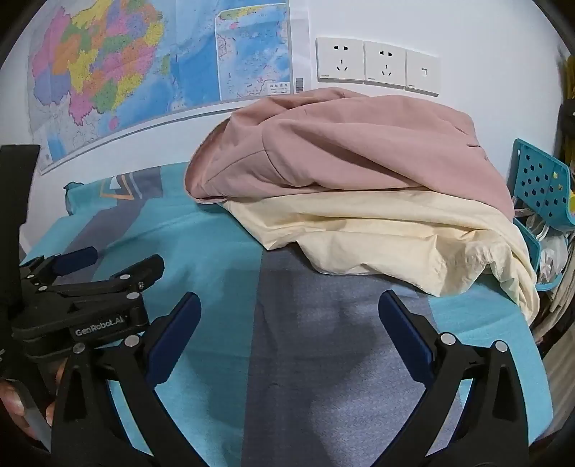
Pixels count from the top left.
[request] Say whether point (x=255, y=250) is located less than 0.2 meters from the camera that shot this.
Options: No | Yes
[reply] No
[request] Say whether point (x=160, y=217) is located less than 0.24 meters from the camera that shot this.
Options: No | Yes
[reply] No
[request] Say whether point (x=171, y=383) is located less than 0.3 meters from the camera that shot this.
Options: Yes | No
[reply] Yes
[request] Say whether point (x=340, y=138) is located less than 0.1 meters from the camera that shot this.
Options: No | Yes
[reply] No
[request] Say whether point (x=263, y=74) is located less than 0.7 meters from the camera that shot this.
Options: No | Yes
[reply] Yes
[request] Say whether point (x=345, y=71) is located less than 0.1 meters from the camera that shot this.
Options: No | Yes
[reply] No
